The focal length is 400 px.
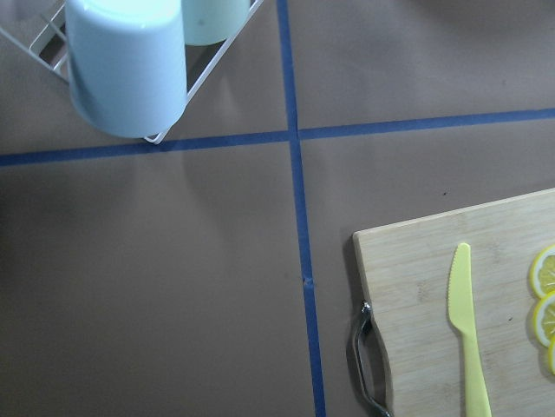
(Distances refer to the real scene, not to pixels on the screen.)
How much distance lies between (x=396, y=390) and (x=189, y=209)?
0.809 ft

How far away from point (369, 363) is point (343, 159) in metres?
0.19

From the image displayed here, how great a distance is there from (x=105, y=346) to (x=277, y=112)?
0.26 metres

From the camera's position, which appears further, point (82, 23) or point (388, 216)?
point (388, 216)

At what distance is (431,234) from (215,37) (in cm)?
24.5

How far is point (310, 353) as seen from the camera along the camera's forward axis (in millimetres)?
368

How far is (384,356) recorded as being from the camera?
36.4cm

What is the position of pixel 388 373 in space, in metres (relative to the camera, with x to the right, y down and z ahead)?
(0.100, 0.148, 0.366)

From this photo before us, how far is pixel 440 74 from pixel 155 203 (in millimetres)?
290

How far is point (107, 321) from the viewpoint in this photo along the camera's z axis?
354mm

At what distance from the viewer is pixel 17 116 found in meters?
0.35

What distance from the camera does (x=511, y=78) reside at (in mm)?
384

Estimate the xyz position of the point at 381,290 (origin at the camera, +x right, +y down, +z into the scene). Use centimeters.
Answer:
(9.3, 7.1, 36.0)

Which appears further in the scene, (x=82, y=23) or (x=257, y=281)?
(x=257, y=281)

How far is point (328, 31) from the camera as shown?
0.37m

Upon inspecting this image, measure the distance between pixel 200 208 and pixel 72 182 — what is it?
0.373 ft

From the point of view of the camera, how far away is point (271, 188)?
367mm

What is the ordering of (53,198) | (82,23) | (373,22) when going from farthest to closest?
(373,22) → (53,198) → (82,23)

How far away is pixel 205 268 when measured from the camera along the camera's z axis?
36.2 centimetres

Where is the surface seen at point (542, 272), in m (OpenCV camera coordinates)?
(0.242, 0.056, 0.367)

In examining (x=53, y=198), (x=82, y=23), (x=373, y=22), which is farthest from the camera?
(x=373, y=22)

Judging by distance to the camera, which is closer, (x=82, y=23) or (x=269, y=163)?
(x=82, y=23)

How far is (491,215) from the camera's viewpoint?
368mm
